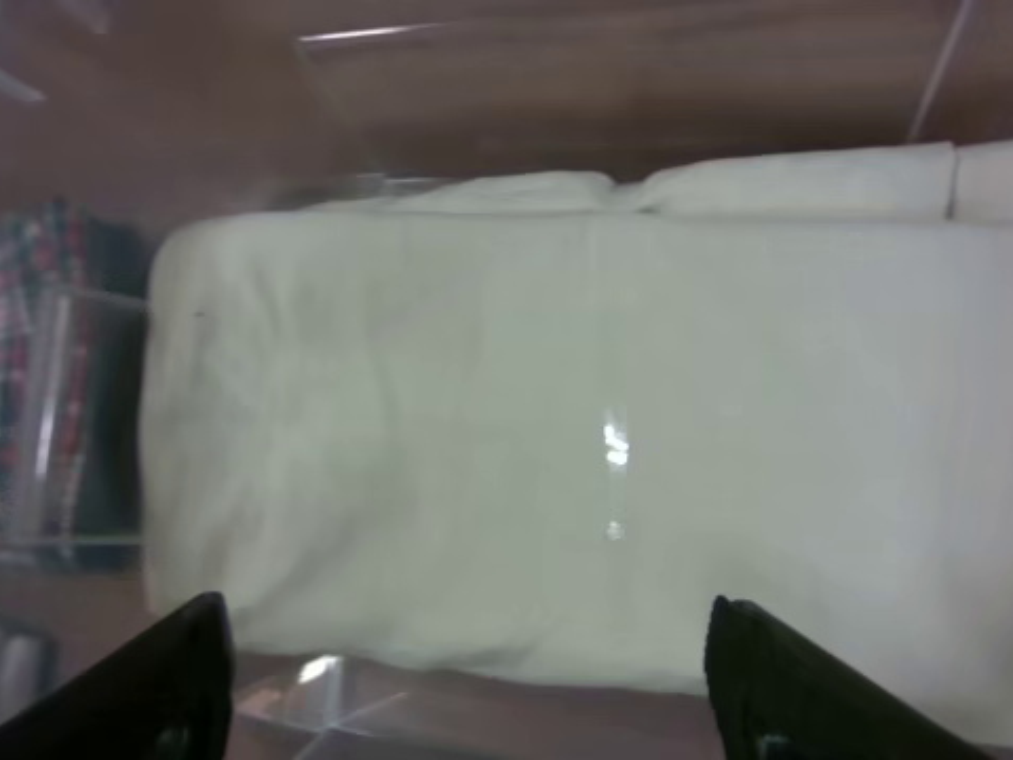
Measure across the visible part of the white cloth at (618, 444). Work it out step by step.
Real size ≈ 14.9 cm
Endpoints: (612, 684), (625, 215)
Size in the image = sqrt((625 - 612)^2 + (684 - 215)^2) = 469 px
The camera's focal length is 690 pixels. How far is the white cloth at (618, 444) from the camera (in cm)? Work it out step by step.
Depth = focal length * real size / size in the image = 690 * 14.9 / 469 = 21.9 cm
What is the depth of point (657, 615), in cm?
20.8
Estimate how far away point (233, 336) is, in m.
0.247
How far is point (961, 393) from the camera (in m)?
0.192
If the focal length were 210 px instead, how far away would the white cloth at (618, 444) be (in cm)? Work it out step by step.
Depth = focal length * real size / size in the image = 210 * 14.9 / 469 = 6.7 cm
